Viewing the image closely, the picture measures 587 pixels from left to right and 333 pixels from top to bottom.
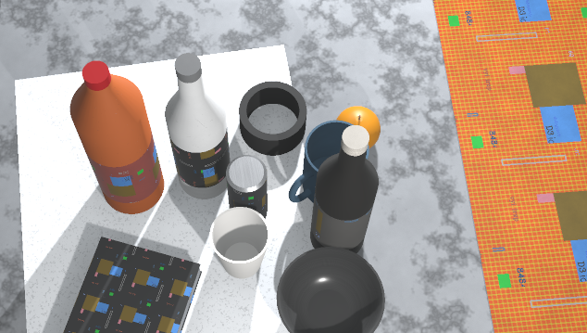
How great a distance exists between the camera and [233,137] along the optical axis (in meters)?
1.328

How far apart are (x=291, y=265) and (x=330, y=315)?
0.298 ft

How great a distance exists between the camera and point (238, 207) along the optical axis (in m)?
1.177

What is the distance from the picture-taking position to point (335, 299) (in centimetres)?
122.3

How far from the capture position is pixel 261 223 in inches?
46.45

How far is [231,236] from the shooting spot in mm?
1231

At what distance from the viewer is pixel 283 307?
118.6 cm

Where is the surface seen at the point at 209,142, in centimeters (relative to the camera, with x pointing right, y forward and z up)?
(-10.5, 113.3, 3.0)

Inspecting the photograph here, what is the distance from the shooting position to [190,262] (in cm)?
121.2

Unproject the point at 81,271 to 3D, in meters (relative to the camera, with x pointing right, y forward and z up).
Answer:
(-0.290, 1.235, -0.143)

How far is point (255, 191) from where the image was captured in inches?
45.41

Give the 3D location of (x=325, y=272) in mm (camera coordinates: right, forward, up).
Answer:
(43, 1227, -143)

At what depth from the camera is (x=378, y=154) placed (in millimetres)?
1322

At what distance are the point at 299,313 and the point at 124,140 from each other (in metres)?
0.336

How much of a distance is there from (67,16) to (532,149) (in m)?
1.087
